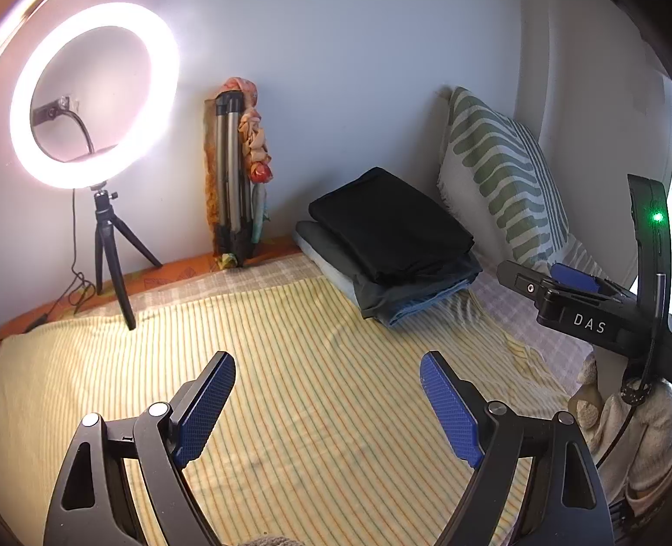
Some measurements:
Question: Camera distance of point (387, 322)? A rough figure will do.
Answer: 0.35 m

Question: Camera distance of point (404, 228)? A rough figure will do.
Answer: 0.39 m

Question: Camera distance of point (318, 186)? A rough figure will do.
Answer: 0.55 m

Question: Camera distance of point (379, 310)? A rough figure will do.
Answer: 0.32 m

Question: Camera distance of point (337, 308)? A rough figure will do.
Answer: 0.38 m

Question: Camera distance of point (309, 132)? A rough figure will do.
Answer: 0.47 m

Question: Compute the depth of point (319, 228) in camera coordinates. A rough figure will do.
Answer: 0.45 m

